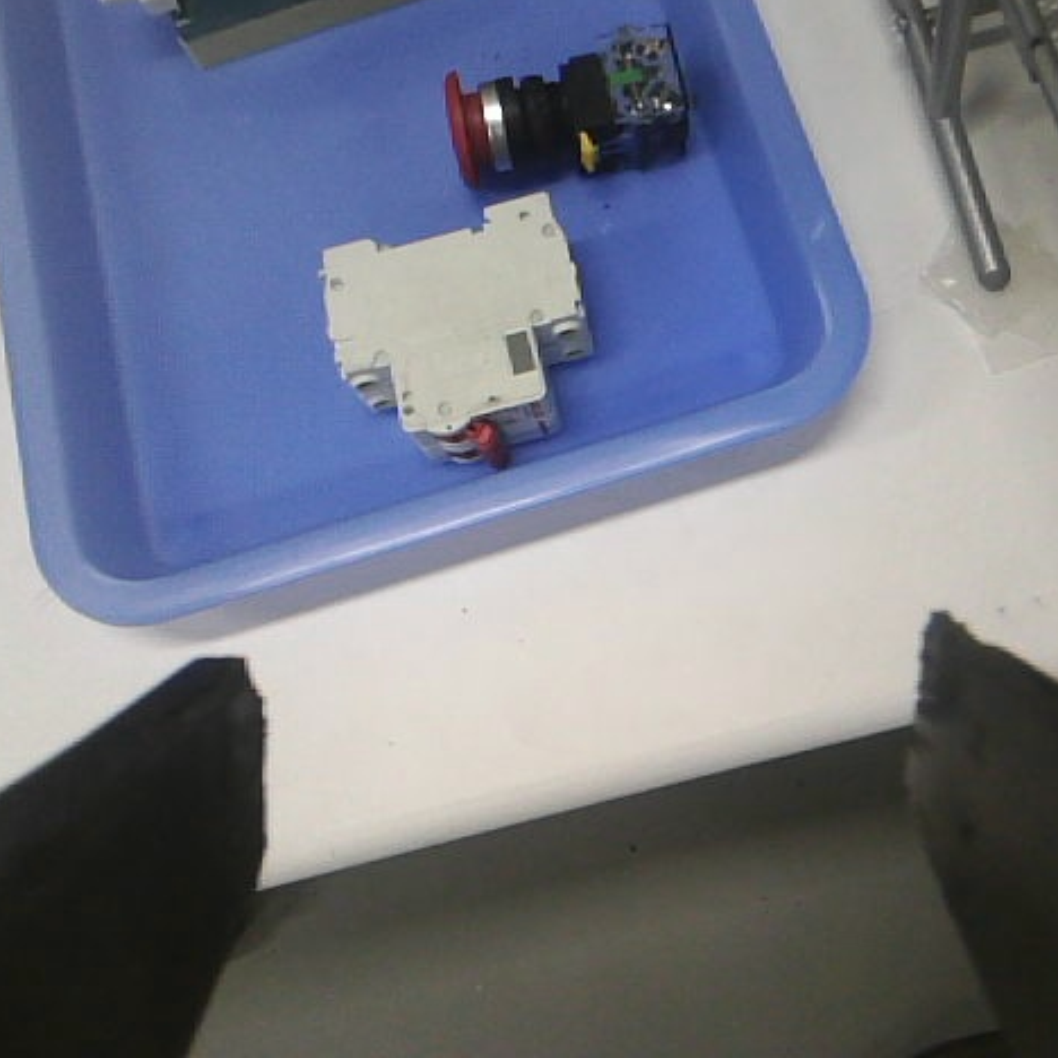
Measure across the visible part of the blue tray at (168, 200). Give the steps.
Real span ≈ 26.3 cm
Edges: (3, 305), (825, 194)
Span in the image = √((825 − 3)² + (305 − 194)²) = 829 px
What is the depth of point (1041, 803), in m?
0.089
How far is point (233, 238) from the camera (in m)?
0.389
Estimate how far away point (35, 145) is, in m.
0.385
